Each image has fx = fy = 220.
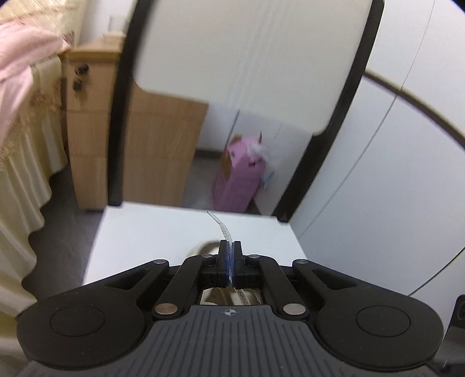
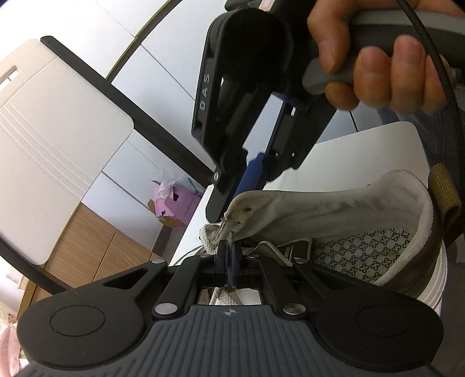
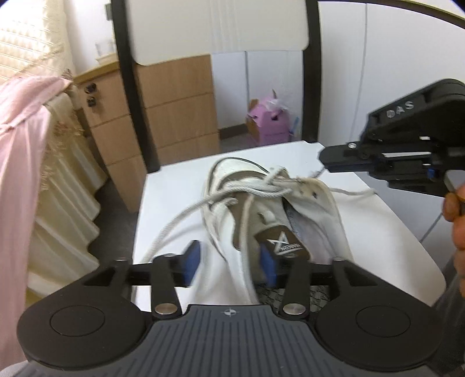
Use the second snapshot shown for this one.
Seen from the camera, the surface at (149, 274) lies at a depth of 7.9 centimeters.
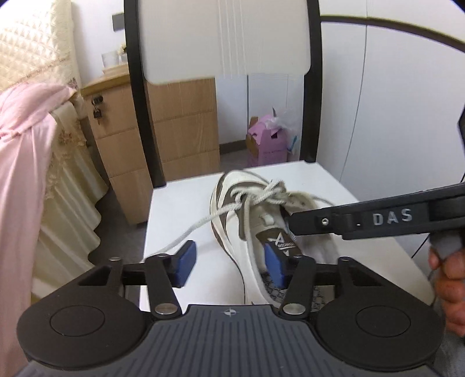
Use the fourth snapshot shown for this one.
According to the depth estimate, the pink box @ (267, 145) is 85.3 centimeters from the camera.
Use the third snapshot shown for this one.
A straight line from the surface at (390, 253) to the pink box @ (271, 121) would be 68.7 centimeters long.
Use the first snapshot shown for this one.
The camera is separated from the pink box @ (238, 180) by 85.1 centimeters.
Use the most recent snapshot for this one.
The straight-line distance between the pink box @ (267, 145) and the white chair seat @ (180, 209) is 60.2 centimeters.
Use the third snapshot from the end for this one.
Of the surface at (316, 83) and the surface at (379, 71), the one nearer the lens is the surface at (379, 71).
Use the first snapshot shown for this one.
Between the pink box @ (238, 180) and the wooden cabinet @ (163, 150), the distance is 33.1 centimeters.
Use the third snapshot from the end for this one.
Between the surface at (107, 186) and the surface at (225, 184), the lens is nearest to the surface at (225, 184).
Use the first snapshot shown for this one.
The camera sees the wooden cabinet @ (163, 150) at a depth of 63.1 centimeters.
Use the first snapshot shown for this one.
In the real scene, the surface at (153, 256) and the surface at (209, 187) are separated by 81.0 centimeters, point to point.
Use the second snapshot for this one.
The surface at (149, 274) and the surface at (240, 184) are 10.4 centimeters apart.
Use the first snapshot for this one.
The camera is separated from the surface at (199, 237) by 32.9 centimeters.
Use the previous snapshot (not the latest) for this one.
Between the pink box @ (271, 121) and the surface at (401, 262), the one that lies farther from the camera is the pink box @ (271, 121).
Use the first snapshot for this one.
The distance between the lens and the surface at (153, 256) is 27.8 centimeters.
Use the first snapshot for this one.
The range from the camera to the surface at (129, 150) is 58.6 centimeters.
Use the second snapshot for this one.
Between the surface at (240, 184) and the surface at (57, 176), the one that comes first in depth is the surface at (240, 184).
